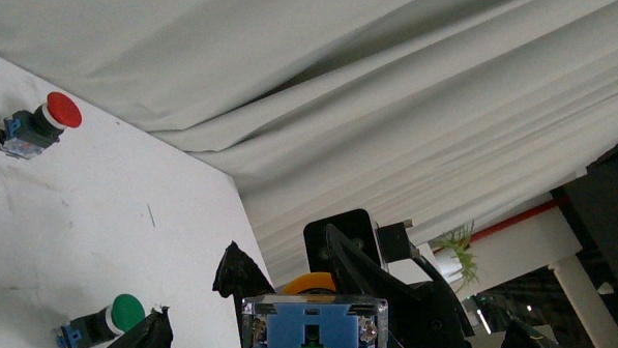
[request] If the image is revealed gradually from the bottom up, which of the red-capped button @ column 62, row 109 or the green button @ column 126, row 313 appears first? Format: JSON
[reply] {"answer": "the green button"}
[request] Suppose the picture is drawn on a screen starting at its bottom row. Which shows up first, the red-capped button @ column 62, row 109 or the green button @ column 126, row 313? Format: JSON
[reply] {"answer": "the green button"}
